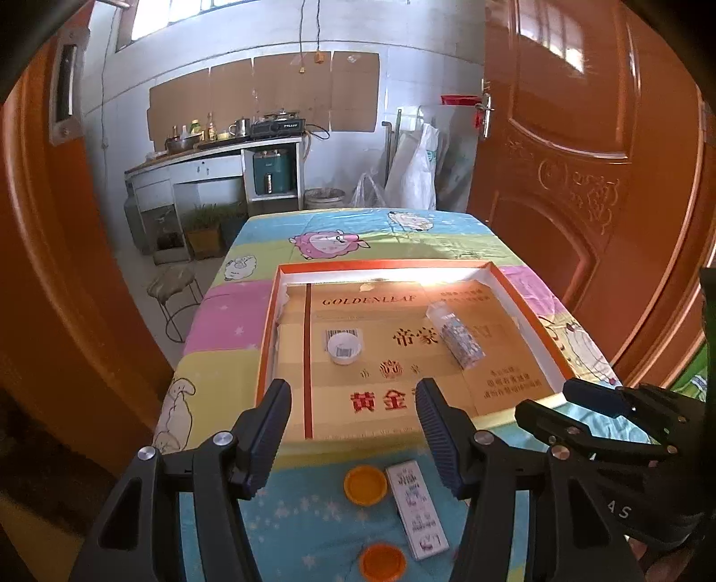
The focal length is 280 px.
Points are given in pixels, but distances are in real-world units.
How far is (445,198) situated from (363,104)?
947mm

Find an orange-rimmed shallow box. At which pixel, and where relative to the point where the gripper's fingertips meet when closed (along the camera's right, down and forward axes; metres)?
(269, 340), offset (-0.082, -0.008, 0.122)

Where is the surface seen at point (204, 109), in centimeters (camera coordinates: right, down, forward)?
(-111.0, -149.4, 136.8)

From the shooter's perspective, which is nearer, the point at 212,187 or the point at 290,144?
the point at 290,144

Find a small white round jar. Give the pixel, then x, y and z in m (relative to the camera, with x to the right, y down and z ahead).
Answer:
[343,349], at (-0.011, 0.034, 0.253)

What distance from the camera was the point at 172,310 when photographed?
125.9cm

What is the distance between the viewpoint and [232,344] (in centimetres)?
27.1

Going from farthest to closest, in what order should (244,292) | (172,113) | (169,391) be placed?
(172,113), (244,292), (169,391)

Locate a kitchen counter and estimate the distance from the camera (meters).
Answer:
[215,157], 1.257 meters

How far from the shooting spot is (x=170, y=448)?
17.5 cm

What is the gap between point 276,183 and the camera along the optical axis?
151.7 centimetres

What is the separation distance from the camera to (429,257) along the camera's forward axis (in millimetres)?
418

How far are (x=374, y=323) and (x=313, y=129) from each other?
74.12 inches

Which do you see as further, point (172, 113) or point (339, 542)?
point (172, 113)

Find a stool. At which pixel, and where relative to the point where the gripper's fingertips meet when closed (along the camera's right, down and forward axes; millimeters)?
[172,289], offset (-777, -136, 851)

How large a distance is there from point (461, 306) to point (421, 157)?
1194 millimetres

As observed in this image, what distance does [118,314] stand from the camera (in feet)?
0.54

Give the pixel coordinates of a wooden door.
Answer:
(604, 179)

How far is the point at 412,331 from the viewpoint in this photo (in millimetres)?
288

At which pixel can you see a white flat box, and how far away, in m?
(416, 511), 0.151 m

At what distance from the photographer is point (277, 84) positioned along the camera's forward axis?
136.8cm

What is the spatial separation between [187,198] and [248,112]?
0.75 meters

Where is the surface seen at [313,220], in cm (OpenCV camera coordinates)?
(-8.6, -19.0, 53.7)
